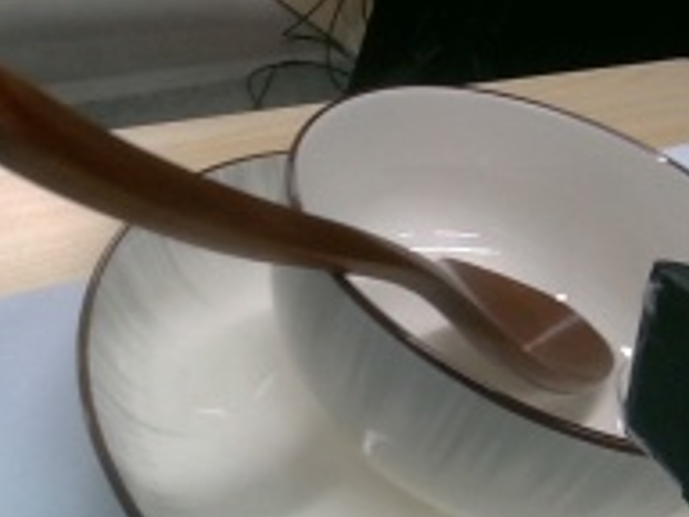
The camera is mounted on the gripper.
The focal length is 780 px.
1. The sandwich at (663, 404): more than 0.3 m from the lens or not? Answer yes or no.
Not found
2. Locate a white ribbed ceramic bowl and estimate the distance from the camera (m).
(514, 267), 0.223 m
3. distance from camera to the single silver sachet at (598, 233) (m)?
Not in the image
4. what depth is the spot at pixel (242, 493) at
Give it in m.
Roughly 0.175 m
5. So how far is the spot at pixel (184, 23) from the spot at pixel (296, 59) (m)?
Roughly 0.302 m
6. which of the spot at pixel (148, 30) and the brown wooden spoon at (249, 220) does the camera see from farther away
The spot at pixel (148, 30)
